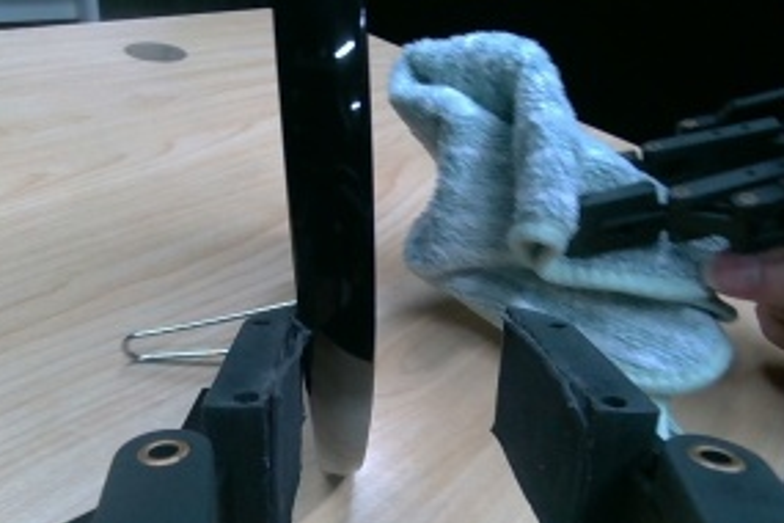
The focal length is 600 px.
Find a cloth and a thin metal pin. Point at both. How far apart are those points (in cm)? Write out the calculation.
Cloth: at (480, 100), depth ≈ 23.6 cm
Thin metal pin: at (171, 356), depth ≈ 23.6 cm
Gap in the image plane ≈ 15.8 cm
Depth gap = 23.6 - 23.6 = 0.0 cm
Straight-line distance = √(gap in the image plane² + depth gap²) = √(15.8² + 0.0²) = 15.8 cm
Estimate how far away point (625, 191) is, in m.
0.227
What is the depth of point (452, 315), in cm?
28.5
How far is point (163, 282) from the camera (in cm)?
26.9
